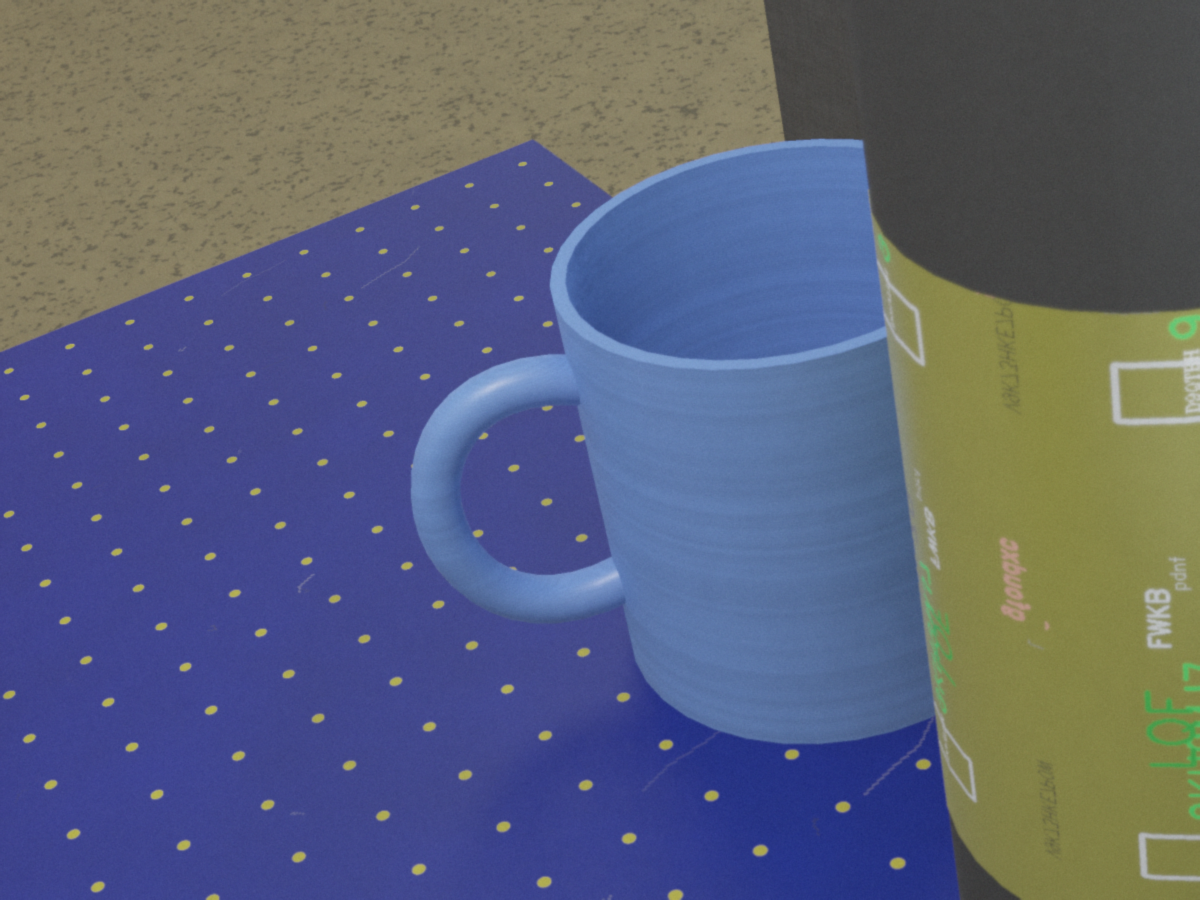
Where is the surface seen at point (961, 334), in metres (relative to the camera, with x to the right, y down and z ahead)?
(0.046, -0.015, 0.271)

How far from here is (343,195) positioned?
237.1 centimetres

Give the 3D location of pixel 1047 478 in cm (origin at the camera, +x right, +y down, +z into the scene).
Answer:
(5.7, 0.4, 27.4)

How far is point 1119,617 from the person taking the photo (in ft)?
0.924

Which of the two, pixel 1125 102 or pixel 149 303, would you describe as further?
pixel 149 303

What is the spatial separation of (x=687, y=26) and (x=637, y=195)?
86.32 inches

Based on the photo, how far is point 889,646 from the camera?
41.0 cm

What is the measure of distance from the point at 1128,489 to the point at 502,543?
9.70 inches

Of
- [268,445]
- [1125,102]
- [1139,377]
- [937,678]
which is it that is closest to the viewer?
[1125,102]

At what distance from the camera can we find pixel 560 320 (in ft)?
1.323

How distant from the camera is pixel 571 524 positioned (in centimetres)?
49.9

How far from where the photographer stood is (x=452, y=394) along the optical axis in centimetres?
41.1

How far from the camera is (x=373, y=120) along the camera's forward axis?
2522 millimetres

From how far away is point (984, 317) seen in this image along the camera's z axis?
0.266 m

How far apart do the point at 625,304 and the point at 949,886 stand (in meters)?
0.136

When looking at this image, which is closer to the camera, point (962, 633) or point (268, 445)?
point (962, 633)

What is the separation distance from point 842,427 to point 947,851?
0.267 feet

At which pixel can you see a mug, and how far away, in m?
[722,453], 0.386 m
